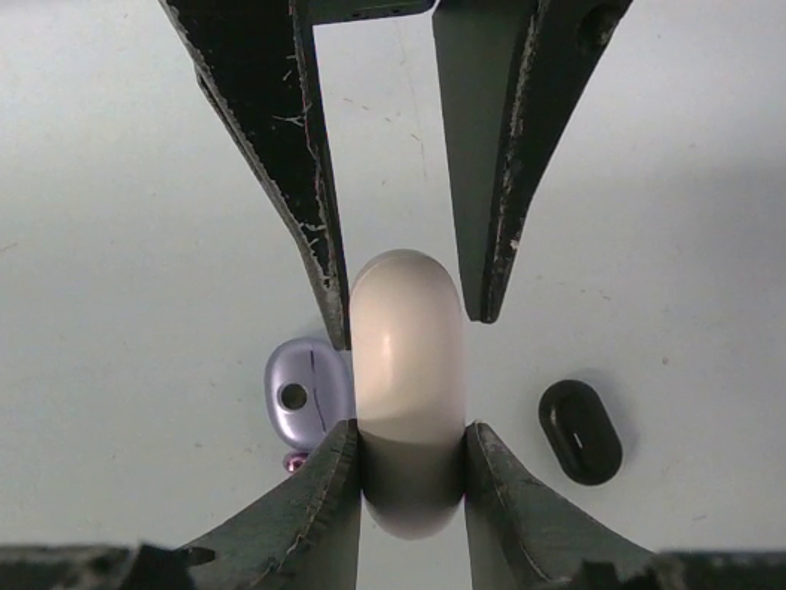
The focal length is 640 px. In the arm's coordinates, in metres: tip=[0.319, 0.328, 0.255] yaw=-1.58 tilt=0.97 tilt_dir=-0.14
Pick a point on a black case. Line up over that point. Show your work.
Black case: pixel (581, 431)
Spot straight below the gripper: (415, 433)
Error right in the picture: about 0.139 m
Error up in the picture: about -0.009 m
Picture right, in the arm's axes = (cos(yaw), sin(yaw)) = (cos(-1.58), sin(-1.58)) = (-0.009, -1.000)
Picture up, in the arm's axes = (-sin(yaw), cos(yaw)) = (1.000, -0.009)
Move = error right * picture right + error up * picture up = 0.139 * (-0.009, -1.000) + (-0.009) * (1.000, -0.009) = (-0.010, -0.139) m
Goal = tip + move = (0.319, 0.328) + (-0.010, -0.139) = (0.309, 0.189) m
Distance to move = sqrt((-0.010)^2 + (-0.139)^2) = 0.139 m
Lined up already (within 0.02 m)? 0.139 >= 0.02, so no
